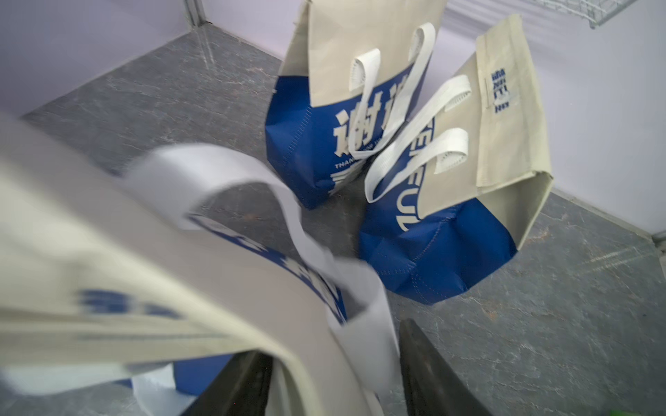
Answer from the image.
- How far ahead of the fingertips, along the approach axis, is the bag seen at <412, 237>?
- 13.5 centimeters
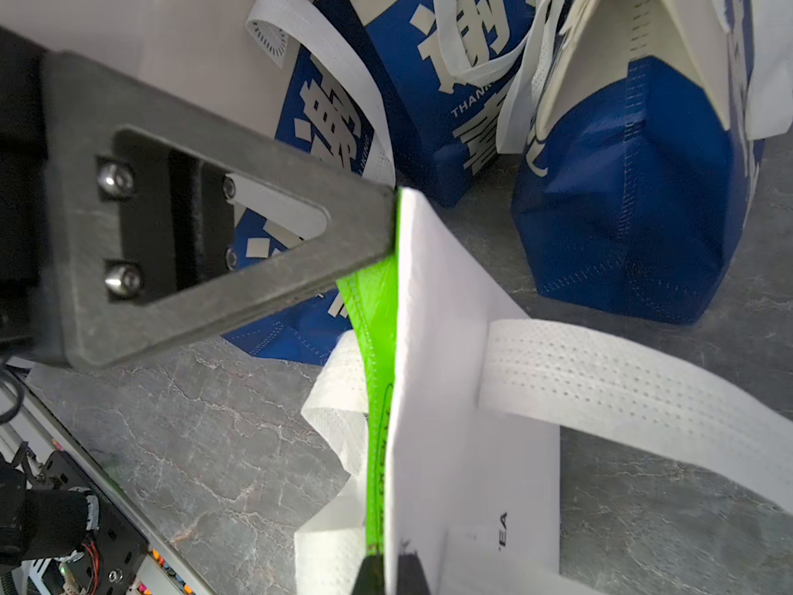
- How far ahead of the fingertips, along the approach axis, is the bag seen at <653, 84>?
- 16.1 centimeters
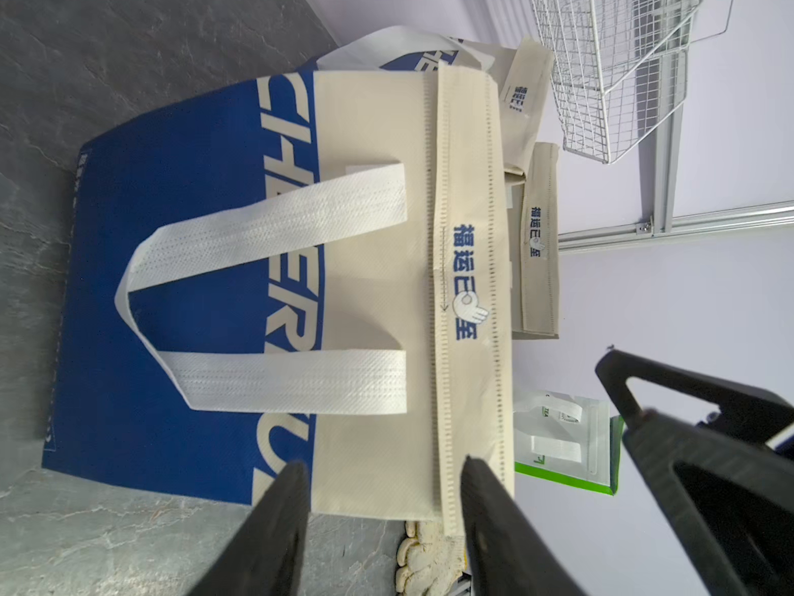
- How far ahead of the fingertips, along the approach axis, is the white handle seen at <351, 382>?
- 4.6 centimeters
